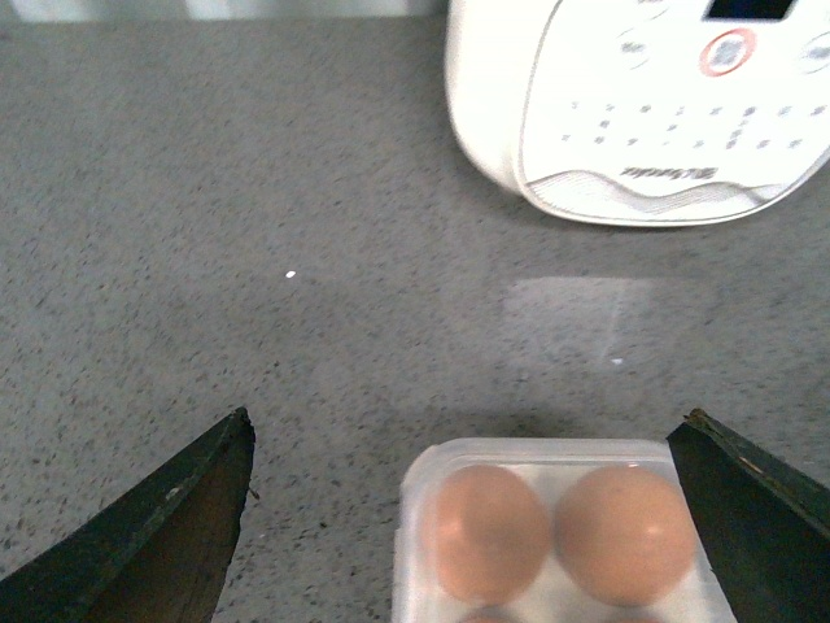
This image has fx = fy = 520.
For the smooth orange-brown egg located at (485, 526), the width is 4cm.
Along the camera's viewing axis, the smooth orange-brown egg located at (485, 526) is 14cm out.
